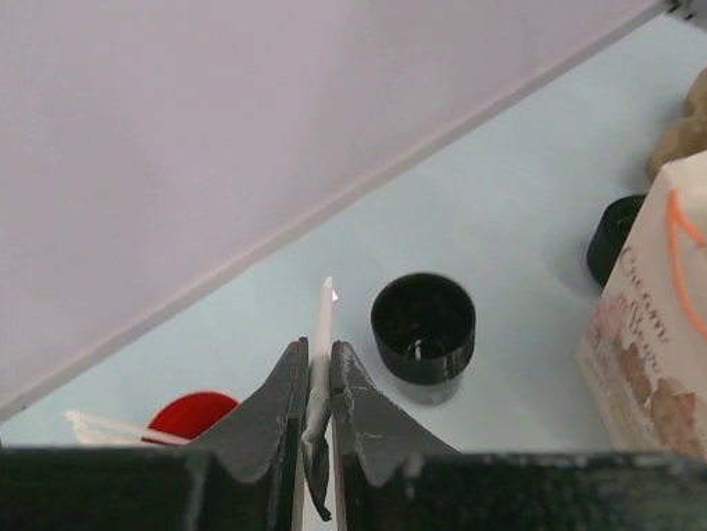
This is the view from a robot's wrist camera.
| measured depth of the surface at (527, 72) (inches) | 32.0 |
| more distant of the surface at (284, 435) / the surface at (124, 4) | surface at (124, 4) |
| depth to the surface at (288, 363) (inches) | 4.8 |
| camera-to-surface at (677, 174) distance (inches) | 14.2 |
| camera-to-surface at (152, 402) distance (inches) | 24.4 |
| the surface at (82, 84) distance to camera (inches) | 18.7 |
